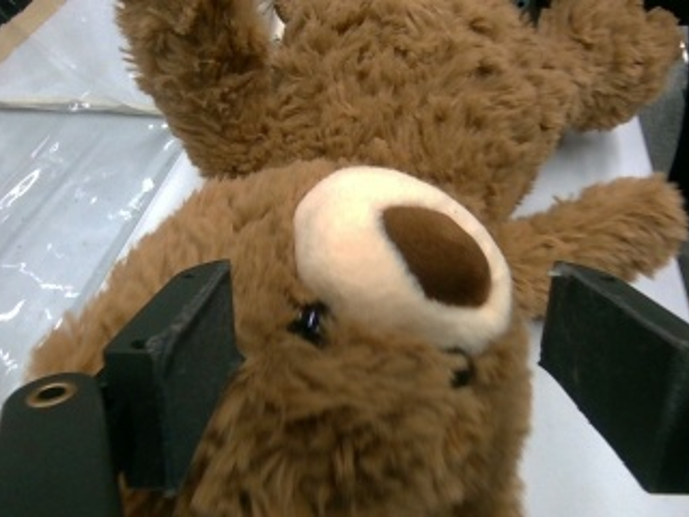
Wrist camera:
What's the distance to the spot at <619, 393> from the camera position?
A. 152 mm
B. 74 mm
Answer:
B
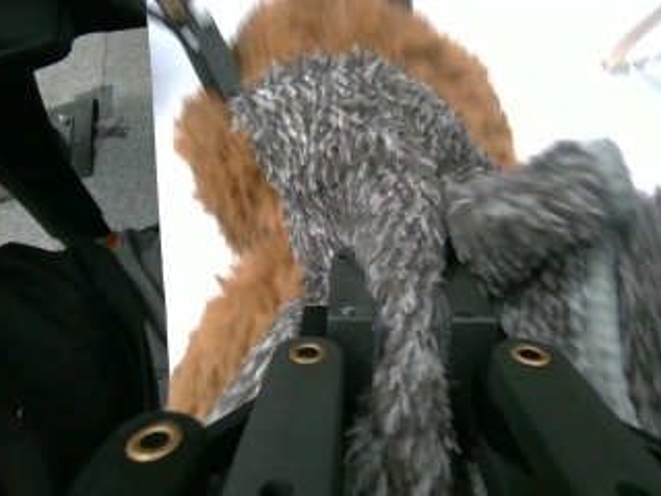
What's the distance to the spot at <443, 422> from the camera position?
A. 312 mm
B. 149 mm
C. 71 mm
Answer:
C
